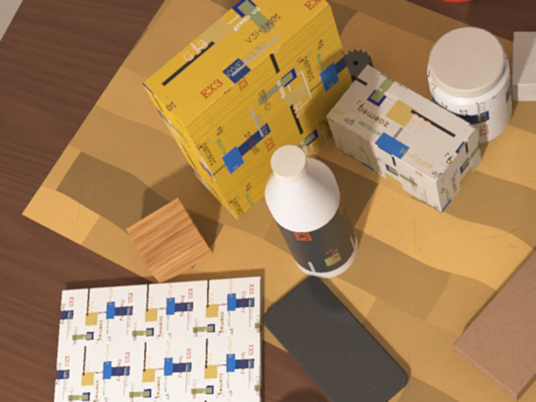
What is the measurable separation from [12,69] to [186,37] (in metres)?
0.199

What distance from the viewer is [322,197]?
1.119 metres

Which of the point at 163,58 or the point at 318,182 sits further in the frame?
the point at 163,58

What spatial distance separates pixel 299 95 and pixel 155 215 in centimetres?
19.1

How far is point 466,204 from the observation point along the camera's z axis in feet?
4.105

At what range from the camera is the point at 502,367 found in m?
1.156

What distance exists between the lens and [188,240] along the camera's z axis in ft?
4.094

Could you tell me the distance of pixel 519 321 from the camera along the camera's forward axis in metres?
1.170

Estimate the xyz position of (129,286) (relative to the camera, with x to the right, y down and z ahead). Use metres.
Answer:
(-0.138, 0.085, 1.277)

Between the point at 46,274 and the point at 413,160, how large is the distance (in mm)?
396

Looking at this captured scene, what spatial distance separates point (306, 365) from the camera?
47.57 inches

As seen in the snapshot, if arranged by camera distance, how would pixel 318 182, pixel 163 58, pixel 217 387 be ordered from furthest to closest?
pixel 163 58 > pixel 217 387 > pixel 318 182

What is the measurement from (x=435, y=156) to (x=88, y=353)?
1.272 ft

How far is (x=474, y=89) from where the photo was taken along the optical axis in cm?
117.8

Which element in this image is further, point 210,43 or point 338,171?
point 338,171

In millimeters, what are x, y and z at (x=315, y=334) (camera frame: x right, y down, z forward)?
(45, 127, 1219)

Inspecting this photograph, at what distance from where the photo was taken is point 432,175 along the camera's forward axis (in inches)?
46.88
